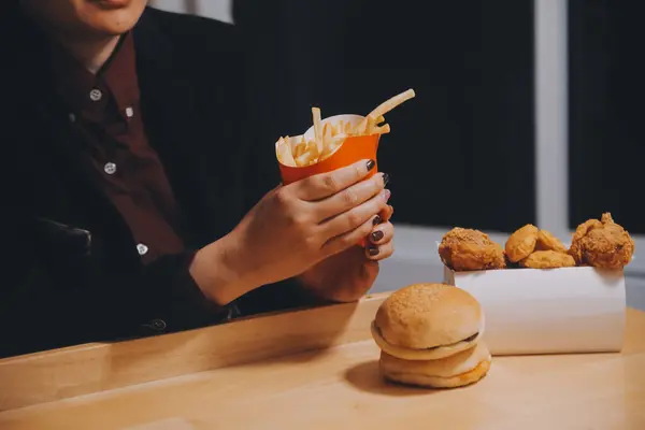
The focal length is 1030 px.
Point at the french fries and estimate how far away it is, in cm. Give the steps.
Location: (334, 134)
Edges: (277, 158), (415, 95)
Apparent size = √((415 - 277)² + (158 - 95)²) = 152 px
Physical size ≈ 13.8 cm
Depth = focal length × physical size / apparent size = 1030 × 13.8 / 152 = 93.5 cm
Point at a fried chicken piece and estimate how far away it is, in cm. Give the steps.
Location: (602, 244)
Edges: (572, 240), (633, 248)
Apparent size = √((633 - 572)² + (248 - 240)²) = 62 px
Physical size ≈ 5.6 cm
Depth = focal length × physical size / apparent size = 1030 × 5.6 / 62 = 93.0 cm
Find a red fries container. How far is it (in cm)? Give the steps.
Location: (339, 156)
Edges: (282, 177), (380, 134)
Apparent size = √((380 - 282)² + (177 - 134)²) = 107 px
Physical size ≈ 9.6 cm
Depth = focal length × physical size / apparent size = 1030 × 9.6 / 107 = 92.4 cm
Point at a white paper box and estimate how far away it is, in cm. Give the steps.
Location: (547, 309)
Edges: (444, 281), (622, 317)
Apparent size = √((622 - 444)² + (317 - 281)²) = 182 px
Physical size ≈ 16.6 cm
Depth = focal length × physical size / apparent size = 1030 × 16.6 / 182 = 93.9 cm
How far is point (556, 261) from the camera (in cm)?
94.2
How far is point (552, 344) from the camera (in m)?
0.94
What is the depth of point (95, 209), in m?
1.12
